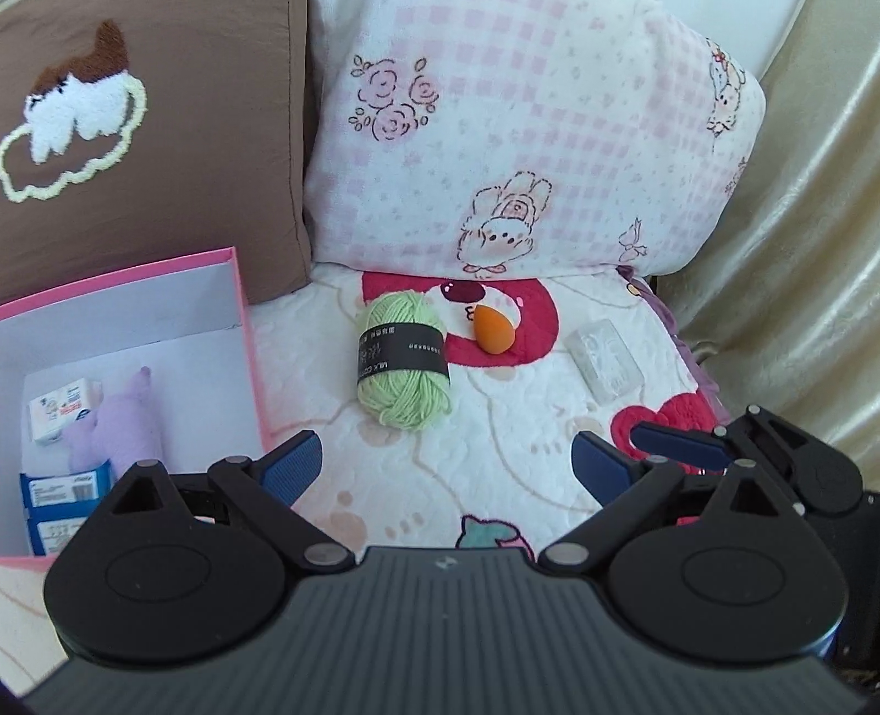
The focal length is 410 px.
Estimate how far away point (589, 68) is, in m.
0.306
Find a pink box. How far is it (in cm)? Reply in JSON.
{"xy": [175, 316], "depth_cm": 30.2}
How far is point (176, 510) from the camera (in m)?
0.062
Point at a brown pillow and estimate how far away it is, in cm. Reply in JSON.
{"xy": [151, 125], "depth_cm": 20.0}
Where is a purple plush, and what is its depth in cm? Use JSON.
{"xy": [120, 433], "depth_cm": 23.8}
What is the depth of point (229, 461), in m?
0.094
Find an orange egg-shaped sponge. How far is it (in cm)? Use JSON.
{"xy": [493, 331], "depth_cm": 41.1}
